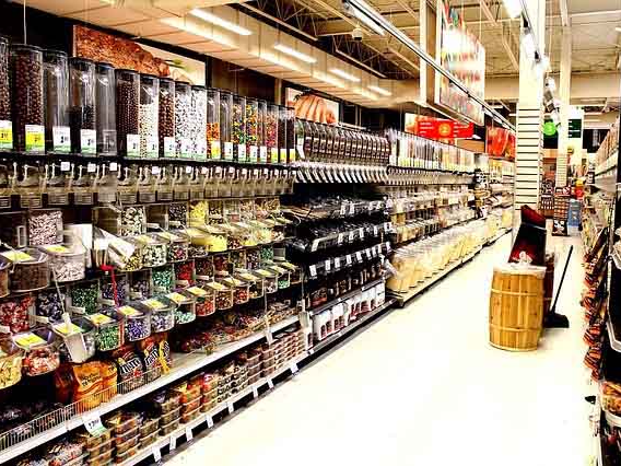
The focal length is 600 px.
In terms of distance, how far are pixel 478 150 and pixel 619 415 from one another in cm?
2054

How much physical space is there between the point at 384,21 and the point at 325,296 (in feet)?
8.57

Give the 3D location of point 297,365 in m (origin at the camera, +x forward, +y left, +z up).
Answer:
(5.29, 0.11, -1.18)

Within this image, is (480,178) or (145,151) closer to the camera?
(145,151)

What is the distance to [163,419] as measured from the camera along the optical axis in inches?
141

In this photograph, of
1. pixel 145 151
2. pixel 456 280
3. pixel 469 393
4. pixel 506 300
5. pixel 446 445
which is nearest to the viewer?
pixel 145 151

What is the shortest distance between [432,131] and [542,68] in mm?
5381

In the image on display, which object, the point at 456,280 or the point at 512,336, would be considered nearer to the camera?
the point at 512,336

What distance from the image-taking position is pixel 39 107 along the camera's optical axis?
2.70 meters

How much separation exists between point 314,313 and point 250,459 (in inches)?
77.5

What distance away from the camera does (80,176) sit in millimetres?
2906

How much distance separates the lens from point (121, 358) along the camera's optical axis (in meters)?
3.28

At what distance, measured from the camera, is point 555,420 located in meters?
4.34

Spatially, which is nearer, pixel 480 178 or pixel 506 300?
pixel 506 300

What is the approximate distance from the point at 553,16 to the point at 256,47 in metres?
8.77

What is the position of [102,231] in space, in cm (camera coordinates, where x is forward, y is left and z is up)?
(320, 112, 1)

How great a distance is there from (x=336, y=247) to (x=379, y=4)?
604cm

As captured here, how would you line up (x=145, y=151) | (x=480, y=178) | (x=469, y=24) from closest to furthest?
1. (x=145, y=151)
2. (x=469, y=24)
3. (x=480, y=178)

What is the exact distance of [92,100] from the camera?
9.66 ft

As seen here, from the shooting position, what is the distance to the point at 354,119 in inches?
542

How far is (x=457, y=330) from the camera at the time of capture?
6804 millimetres

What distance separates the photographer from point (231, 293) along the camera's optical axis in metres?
4.09

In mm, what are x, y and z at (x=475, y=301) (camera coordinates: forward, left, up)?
(8497, -2340, -972)
